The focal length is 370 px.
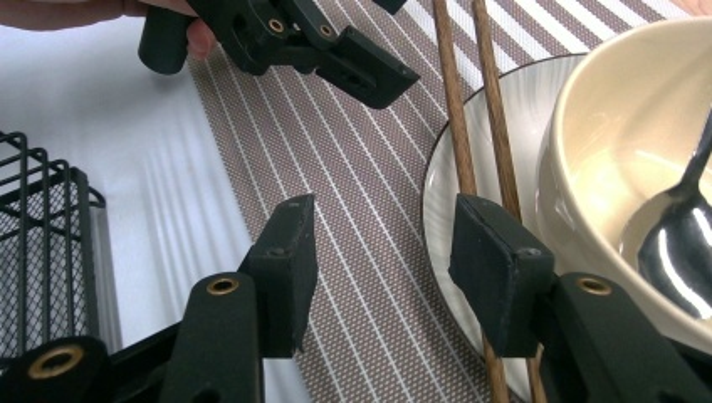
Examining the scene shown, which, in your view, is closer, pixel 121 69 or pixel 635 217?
pixel 635 217

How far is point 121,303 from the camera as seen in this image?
0.590 ft

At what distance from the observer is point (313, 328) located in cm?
16.7

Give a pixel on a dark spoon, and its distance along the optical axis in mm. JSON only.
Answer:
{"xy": [680, 244], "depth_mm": 128}

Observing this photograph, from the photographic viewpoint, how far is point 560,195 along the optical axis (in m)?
0.111

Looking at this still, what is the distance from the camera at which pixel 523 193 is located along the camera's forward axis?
177 mm

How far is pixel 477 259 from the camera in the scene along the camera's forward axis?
0.274ft

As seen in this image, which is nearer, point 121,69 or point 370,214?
point 370,214

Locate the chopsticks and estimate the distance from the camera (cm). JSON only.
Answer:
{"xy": [457, 108], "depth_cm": 16.4}

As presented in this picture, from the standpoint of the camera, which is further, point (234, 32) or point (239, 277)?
point (234, 32)

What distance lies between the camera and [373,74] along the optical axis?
0.151 metres

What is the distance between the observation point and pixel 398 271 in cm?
17.5

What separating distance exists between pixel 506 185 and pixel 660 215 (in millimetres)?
54

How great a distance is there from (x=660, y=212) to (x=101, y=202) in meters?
0.266

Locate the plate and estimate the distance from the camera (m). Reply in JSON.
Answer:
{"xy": [486, 167], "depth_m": 0.182}

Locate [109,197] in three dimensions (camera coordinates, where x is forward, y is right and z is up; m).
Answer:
(0.208, -0.140, 0.002)

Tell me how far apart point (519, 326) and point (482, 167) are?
4.76 inches

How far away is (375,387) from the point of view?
0.154 metres

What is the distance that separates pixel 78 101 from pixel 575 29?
33.1cm

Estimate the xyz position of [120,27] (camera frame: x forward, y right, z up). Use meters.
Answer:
(0.274, -0.178, 0.132)
